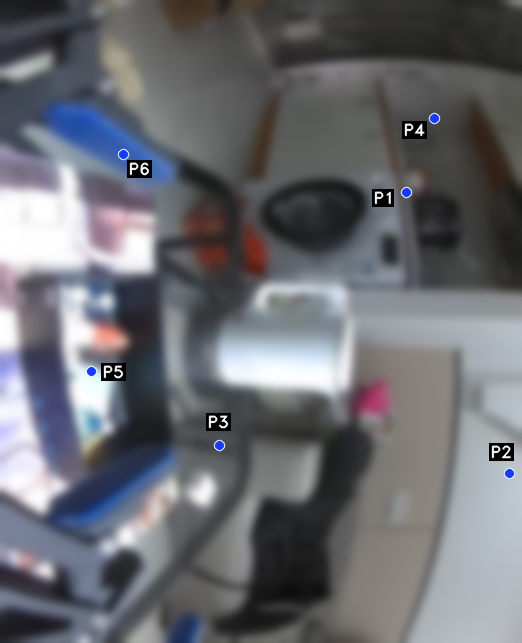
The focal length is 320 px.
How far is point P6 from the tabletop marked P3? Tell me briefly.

~0.56 meters

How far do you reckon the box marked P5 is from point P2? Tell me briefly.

My estimate is 2.03 meters.

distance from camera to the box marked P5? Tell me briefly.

0.26 meters or so.

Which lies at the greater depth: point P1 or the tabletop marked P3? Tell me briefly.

Point P1 is the farther one.

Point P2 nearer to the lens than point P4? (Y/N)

Y.

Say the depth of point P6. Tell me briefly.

Looks like 0.08 meters.

